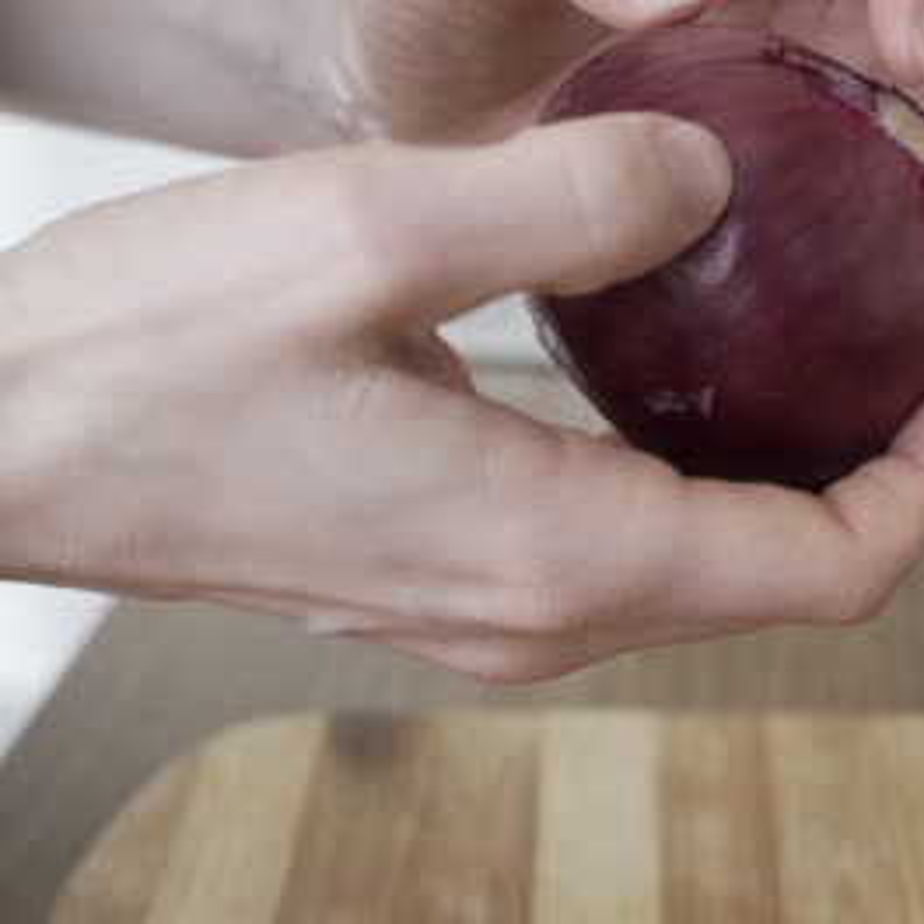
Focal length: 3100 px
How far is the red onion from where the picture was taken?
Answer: It's roughly 533 mm from the lens.
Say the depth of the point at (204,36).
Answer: Its depth is about 709 mm.
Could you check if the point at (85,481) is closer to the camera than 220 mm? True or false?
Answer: False.
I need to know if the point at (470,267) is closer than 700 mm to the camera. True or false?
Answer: True.
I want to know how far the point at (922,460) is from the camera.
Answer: That's 548 mm.
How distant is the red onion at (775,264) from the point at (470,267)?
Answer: It's about 68 mm.
